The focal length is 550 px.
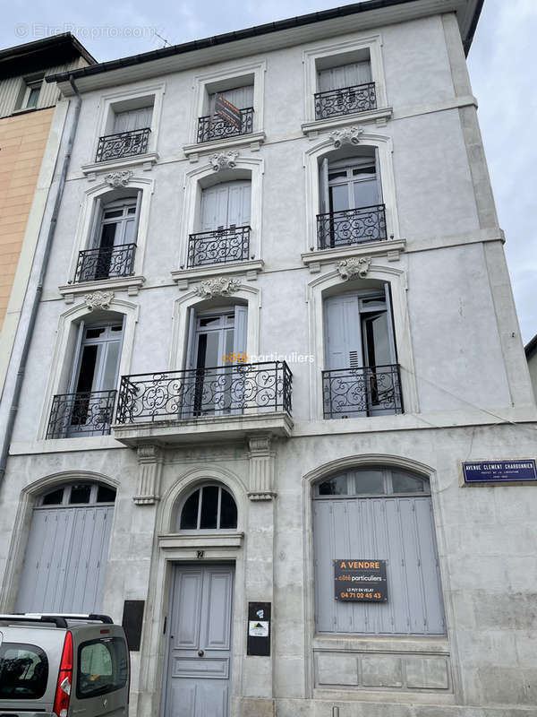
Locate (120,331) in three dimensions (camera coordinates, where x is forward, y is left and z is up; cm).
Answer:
(1201, 321, 59)

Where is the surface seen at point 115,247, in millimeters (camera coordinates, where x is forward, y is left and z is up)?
(12461, 3457, 2490)

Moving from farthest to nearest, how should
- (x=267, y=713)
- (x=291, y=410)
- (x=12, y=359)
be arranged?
1. (x=12, y=359)
2. (x=291, y=410)
3. (x=267, y=713)

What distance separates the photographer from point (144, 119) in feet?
47.4

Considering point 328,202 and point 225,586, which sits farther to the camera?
point 328,202

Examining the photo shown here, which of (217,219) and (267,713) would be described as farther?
(217,219)

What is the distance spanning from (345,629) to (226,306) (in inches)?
250

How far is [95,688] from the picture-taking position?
561 cm

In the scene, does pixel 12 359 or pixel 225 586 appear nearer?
pixel 225 586

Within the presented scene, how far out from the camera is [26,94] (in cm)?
1567

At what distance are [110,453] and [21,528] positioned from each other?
216 centimetres

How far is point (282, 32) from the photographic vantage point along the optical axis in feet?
43.9

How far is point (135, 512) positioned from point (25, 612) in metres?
2.64

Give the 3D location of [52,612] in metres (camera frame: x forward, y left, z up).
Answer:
(9.58, 3.74, -4.39)

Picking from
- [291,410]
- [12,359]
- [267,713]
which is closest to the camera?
[267,713]

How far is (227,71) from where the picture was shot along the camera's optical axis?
547 inches

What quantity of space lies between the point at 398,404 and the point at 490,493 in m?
2.04

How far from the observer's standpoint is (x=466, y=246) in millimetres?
10109

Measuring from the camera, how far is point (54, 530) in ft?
33.8

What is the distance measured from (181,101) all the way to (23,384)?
7.96m

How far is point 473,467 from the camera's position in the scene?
8.57 metres

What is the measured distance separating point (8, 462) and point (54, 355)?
7.57 feet

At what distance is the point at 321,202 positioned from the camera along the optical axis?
1170 centimetres
